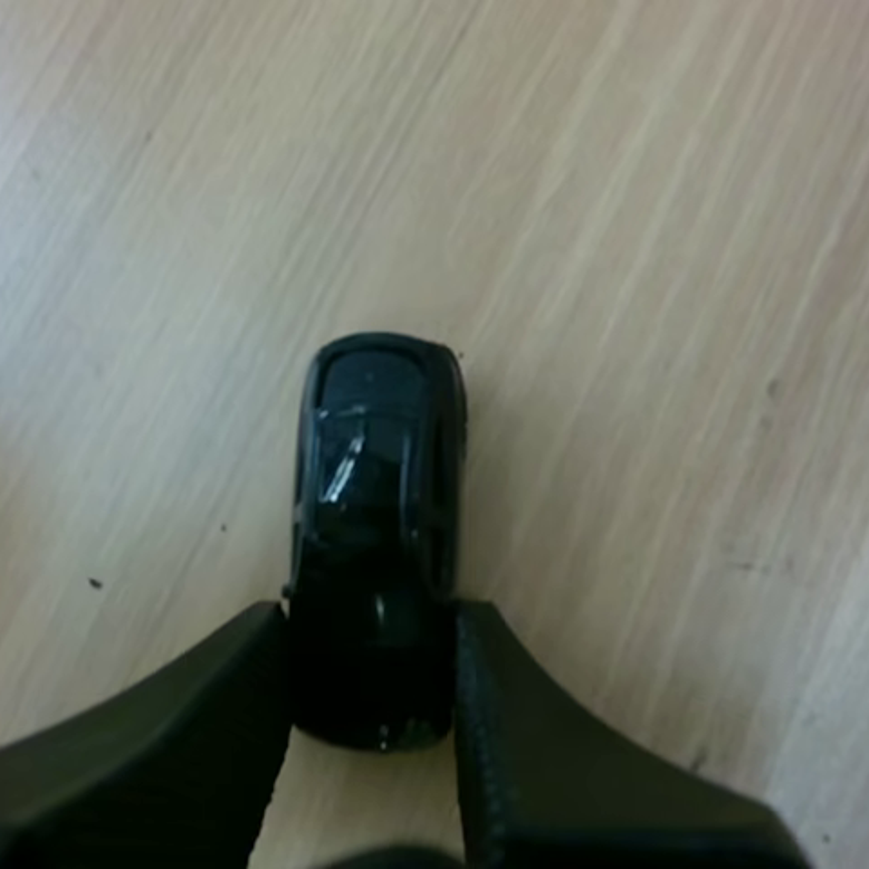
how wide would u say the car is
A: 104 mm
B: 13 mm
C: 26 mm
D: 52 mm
C
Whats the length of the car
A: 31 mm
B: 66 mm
B
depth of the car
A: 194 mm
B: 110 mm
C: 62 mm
B
